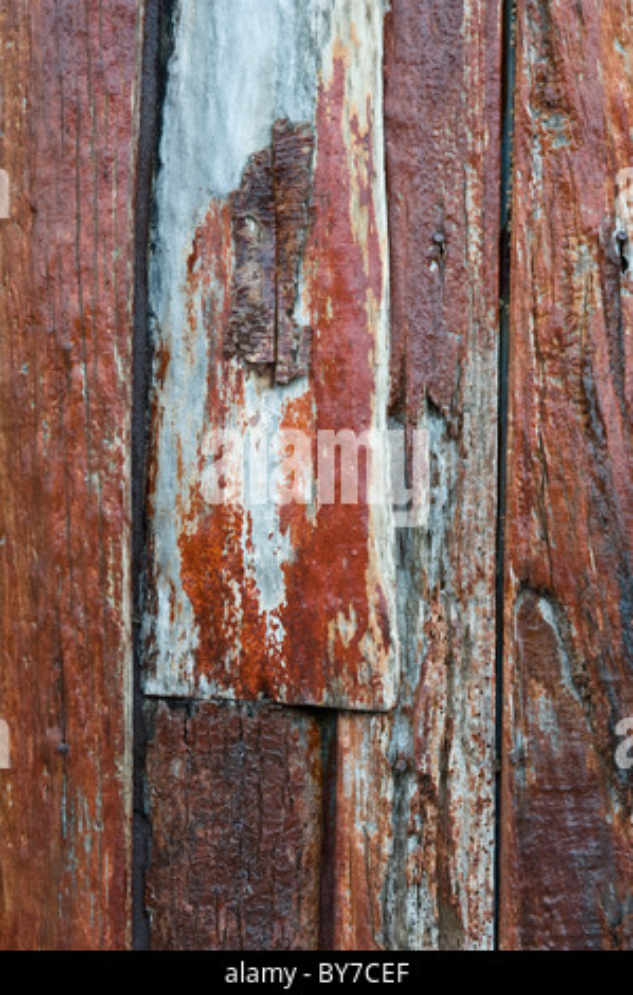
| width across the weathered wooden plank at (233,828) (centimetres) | 10.6 |
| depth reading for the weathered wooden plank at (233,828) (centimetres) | 72.9 |
